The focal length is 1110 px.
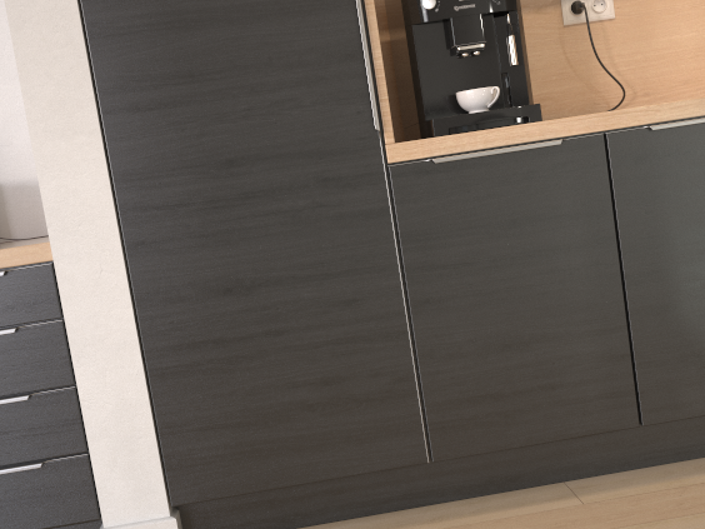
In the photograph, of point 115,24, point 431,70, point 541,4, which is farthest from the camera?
point 541,4

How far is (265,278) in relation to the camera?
2.48m

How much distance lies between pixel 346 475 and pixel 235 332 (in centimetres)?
42

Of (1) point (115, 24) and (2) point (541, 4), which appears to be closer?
(1) point (115, 24)

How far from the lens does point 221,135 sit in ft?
8.04

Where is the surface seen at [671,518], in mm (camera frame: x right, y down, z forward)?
(662, 526, 2261)

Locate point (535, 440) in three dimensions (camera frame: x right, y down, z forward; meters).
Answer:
(0.42, 0.41, 2.55)

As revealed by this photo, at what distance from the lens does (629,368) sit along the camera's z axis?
2548 mm

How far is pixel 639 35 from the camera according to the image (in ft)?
10.1

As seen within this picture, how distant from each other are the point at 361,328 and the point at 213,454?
44 cm

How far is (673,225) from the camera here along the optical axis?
2.53 meters

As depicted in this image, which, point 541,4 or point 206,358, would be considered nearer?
point 206,358

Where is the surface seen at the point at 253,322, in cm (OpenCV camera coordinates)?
(-22, 13, 249)

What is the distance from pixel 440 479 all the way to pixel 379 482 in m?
0.15

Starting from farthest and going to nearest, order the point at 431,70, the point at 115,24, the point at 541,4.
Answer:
1. the point at 541,4
2. the point at 431,70
3. the point at 115,24

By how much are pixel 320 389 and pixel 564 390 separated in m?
0.56

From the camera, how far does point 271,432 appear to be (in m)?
2.51

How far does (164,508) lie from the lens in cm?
251

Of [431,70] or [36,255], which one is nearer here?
[36,255]

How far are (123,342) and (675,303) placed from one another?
126 centimetres

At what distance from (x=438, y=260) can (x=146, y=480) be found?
0.82 metres

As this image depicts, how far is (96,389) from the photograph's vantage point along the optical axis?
2.48 m

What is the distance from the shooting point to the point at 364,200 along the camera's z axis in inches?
97.7
